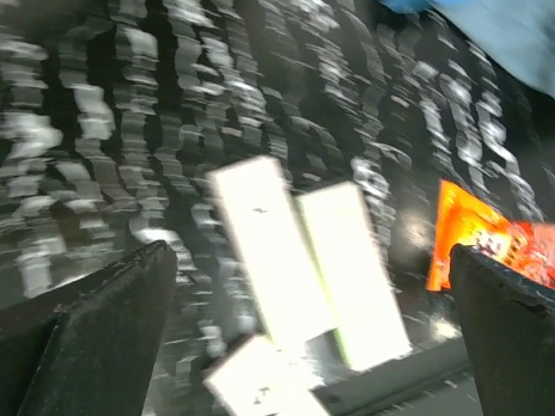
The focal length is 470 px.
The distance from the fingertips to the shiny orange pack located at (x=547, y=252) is 245 millimetres.
